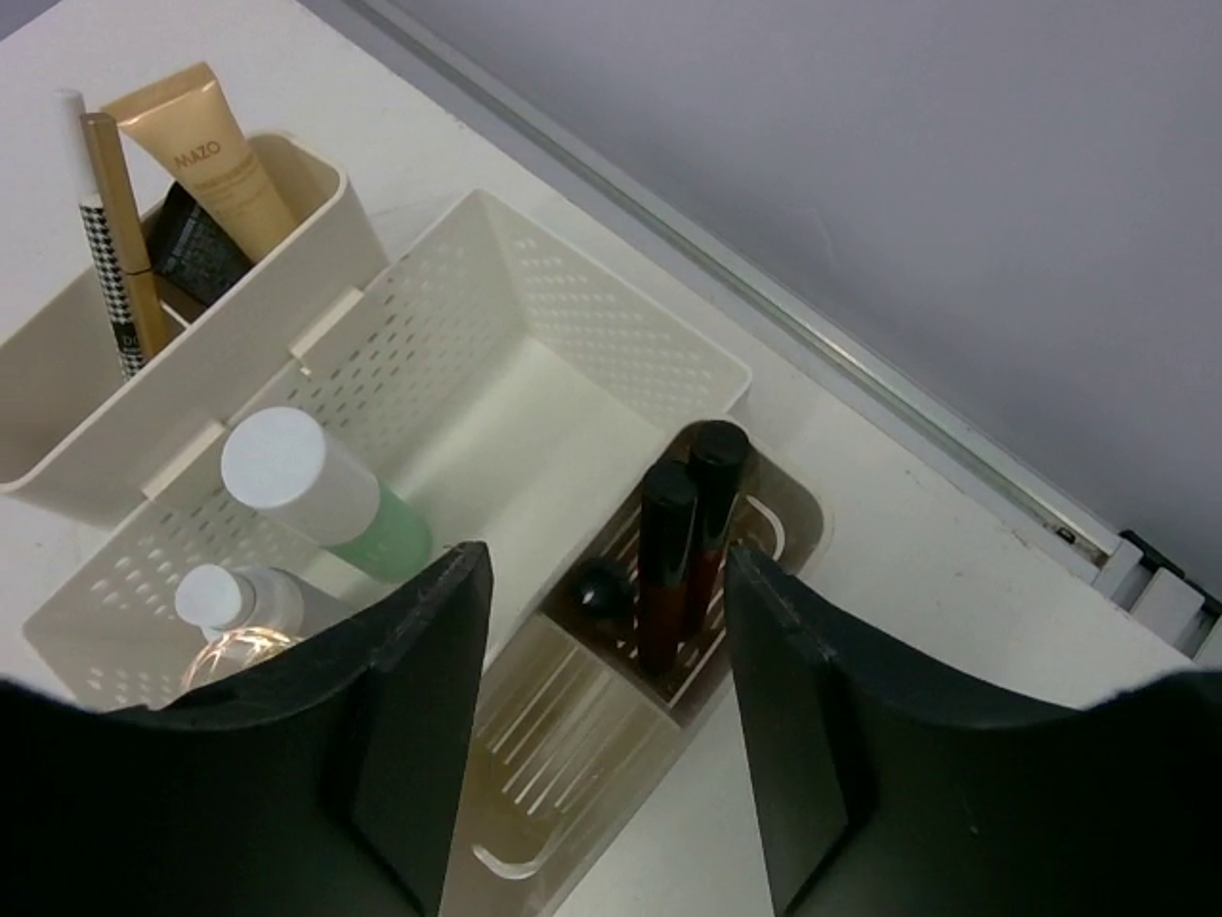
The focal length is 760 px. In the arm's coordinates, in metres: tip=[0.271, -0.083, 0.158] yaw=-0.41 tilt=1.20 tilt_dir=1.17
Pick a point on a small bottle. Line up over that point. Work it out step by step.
Small bottle: pixel (287, 469)
Where the gripper would land: (620, 643)
Gap right in the picture ≈ -0.089 m
Gap up in the picture ≈ 0.036 m
Picture right, in the arm's axes = (cos(yaw), sin(yaw)) = (cos(-0.41), sin(-0.41)) = (0.917, -0.399)
Picture up, in the arm's axes = (-sin(yaw), cos(yaw)) = (0.399, 0.917)
Move = gap right · picture right + gap up · picture up = -0.089 · (0.917, -0.399) + 0.036 · (0.399, 0.917) = (-0.067, 0.069) m
New position = tip + move = (0.271, -0.083) + (-0.067, 0.069) = (0.204, -0.014) m
Length of the move = √((-0.067)² + 0.069²) = 0.096 m
Lined up already (within 0.02 m)? 0.096 ≥ 0.02, so no
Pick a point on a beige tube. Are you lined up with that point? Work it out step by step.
Beige tube: pixel (180, 119)
Where the gripper would land: (620, 643)
Gap right in the picture ≈ -0.114 m
Gap up in the picture ≈ 0.121 m
Picture right, in the arm's axes = (cos(yaw), sin(yaw)) = (cos(-0.41), sin(-0.41)) = (0.917, -0.399)
Picture up, in the arm's axes = (-sin(yaw), cos(yaw)) = (0.399, 0.917)
Move = gap right · picture right + gap up · picture up = -0.114 · (0.917, -0.399) + 0.121 · (0.399, 0.917) = (-0.056, 0.156) m
New position = tip + move = (0.271, -0.083) + (-0.056, 0.156) = (0.215, 0.073) m
Length of the move = √((-0.056)² + 0.156²) = 0.166 m
Lined up (within 0.02 m)? 0.166 ≥ 0.02, so no
